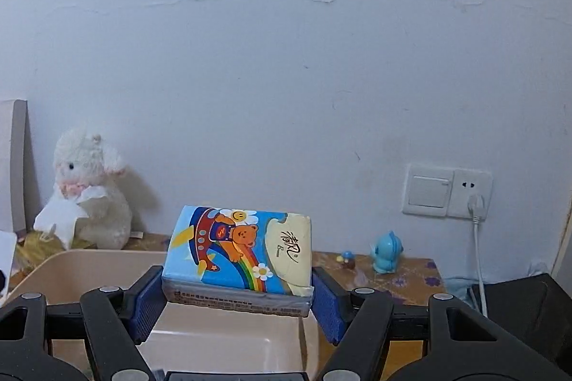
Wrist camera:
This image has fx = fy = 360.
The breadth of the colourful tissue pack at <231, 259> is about 5 cm.
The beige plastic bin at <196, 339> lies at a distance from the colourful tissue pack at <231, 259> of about 32 cm.
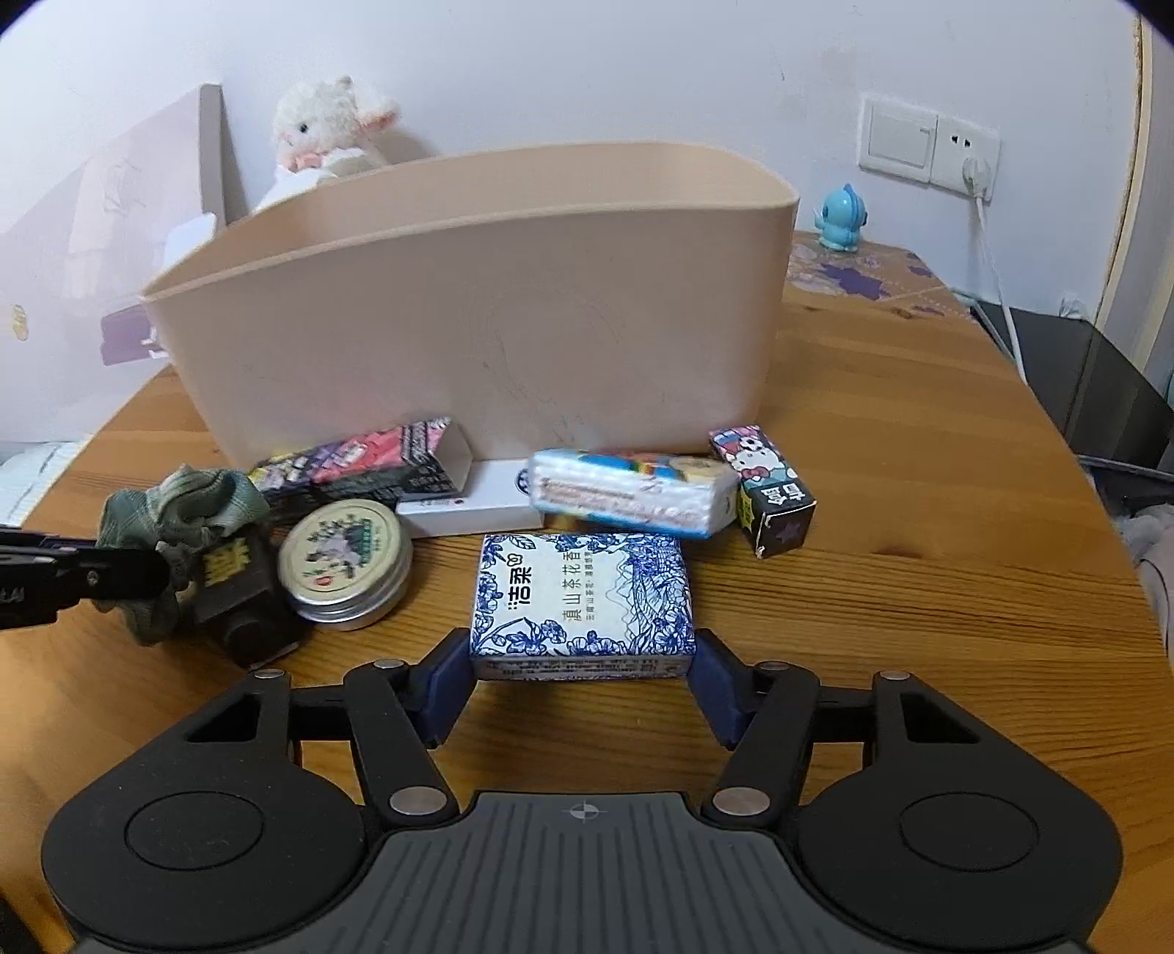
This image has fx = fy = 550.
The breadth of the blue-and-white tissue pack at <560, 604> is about 5 cm.
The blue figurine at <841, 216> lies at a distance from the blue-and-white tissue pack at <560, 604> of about 50 cm.
